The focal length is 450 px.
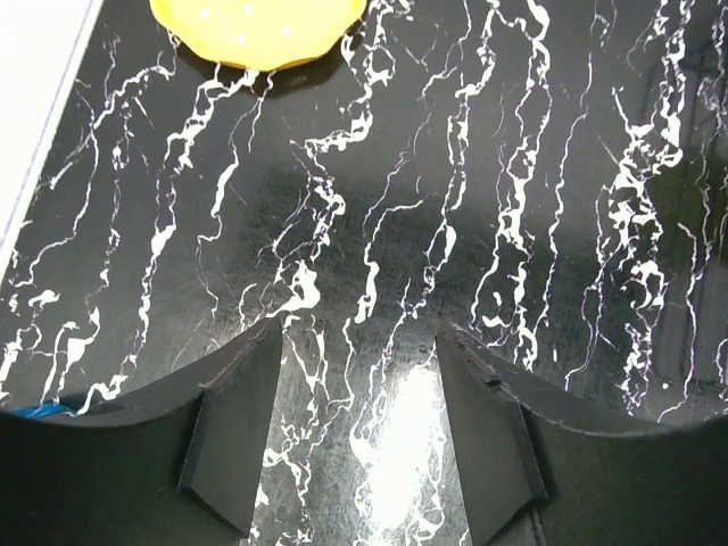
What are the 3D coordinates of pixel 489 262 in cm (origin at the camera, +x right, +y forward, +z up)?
(10.7, 38.3, 1.3)

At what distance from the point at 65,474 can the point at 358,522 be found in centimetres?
35.2

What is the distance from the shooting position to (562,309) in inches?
15.08

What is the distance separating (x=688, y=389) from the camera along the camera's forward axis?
1.256 ft

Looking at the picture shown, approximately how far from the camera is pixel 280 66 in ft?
1.224

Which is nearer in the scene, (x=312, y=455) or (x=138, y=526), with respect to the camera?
(x=138, y=526)

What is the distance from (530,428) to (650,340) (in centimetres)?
38.5

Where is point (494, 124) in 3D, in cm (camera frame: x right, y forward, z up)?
(11.6, 39.7, 13.7)

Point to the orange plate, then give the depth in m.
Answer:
(256,23), 0.382 m

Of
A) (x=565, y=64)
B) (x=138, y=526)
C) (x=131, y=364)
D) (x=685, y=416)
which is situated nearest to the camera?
(x=138, y=526)

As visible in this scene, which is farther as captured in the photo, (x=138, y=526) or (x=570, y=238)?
(x=570, y=238)

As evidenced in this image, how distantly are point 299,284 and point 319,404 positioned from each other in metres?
0.099

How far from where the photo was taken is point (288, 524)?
0.349m

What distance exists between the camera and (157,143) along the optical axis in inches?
14.74

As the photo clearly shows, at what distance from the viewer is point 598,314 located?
15.15 inches

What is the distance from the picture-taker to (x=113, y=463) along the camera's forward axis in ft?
0.170

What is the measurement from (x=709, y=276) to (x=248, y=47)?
1.497ft

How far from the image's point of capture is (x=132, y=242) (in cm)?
36.4
